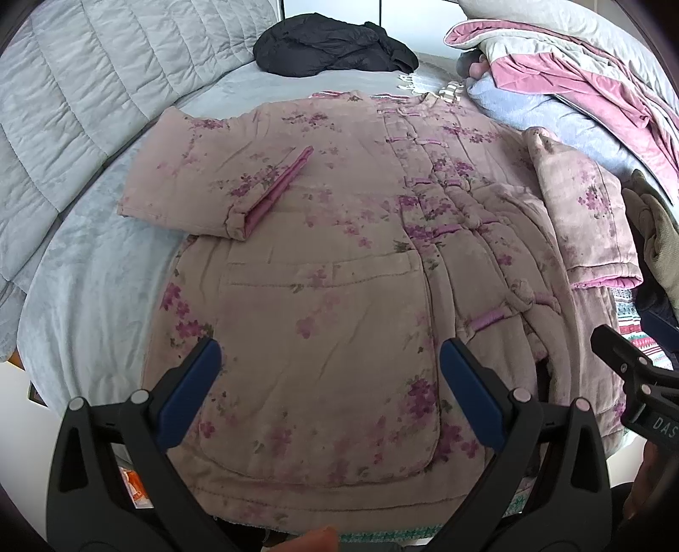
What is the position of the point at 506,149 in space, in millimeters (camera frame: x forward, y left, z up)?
(348, -309, 219)

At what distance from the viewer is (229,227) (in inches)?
9.24

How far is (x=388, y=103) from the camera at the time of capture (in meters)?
0.44

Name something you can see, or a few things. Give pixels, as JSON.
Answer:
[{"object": "black garment", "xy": [332, 47]}, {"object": "quilted grey headboard", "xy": [85, 84]}]

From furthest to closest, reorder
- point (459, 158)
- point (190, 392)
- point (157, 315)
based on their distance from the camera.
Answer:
point (459, 158)
point (157, 315)
point (190, 392)

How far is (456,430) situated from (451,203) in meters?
0.24

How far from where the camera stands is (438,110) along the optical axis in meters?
0.41

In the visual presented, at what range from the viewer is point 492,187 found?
0.29 m

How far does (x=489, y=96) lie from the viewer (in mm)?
387

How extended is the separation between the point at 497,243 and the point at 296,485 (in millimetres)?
261

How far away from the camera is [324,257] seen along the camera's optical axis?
23.6 centimetres

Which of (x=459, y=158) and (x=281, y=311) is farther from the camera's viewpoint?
(x=459, y=158)

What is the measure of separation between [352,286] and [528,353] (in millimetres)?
149

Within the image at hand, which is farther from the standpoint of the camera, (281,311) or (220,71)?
(220,71)

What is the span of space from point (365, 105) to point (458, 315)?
1.383 ft

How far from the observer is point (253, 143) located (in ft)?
1.14

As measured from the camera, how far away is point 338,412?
163 mm

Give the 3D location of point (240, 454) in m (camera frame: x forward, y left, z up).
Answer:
(0.145, 0.065, -0.129)
